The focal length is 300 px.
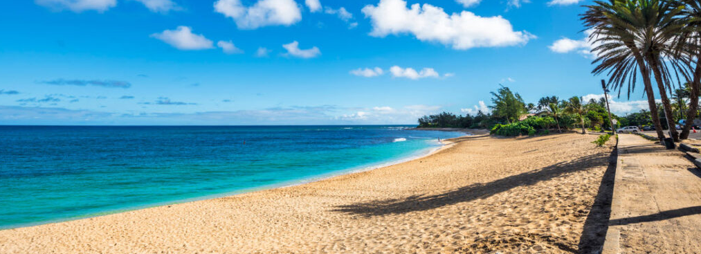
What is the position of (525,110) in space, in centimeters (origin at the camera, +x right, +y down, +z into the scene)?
(4396, -418, 7445)

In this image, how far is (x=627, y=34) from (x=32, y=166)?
50.0 metres

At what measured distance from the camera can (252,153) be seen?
136 feet

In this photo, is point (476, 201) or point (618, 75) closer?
point (476, 201)

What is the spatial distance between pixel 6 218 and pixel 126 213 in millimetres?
5332

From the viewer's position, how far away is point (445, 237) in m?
6.68

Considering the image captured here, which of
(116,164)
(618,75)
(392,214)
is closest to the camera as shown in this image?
(392,214)

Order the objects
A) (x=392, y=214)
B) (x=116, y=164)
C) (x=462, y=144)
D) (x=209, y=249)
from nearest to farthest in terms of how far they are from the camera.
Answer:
(x=209, y=249) < (x=392, y=214) < (x=116, y=164) < (x=462, y=144)

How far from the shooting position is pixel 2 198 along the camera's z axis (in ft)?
55.2

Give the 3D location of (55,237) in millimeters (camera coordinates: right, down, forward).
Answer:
(-10445, 3912, 10496)

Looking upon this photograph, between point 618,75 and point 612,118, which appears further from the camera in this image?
point 612,118

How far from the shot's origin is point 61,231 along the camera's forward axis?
36.6 ft

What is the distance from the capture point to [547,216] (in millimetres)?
6722

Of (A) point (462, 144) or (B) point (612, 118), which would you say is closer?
(A) point (462, 144)

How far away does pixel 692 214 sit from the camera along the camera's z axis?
522cm

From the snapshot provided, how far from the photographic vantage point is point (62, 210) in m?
14.6

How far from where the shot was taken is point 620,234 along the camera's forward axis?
15.0 ft

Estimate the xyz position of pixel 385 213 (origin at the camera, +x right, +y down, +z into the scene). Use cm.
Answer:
(121, 303, 1040)

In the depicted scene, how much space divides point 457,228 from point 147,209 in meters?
14.2

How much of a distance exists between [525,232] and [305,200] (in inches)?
408

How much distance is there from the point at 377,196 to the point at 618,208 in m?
9.14

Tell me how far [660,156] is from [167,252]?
19014mm

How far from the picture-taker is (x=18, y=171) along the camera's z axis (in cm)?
2620
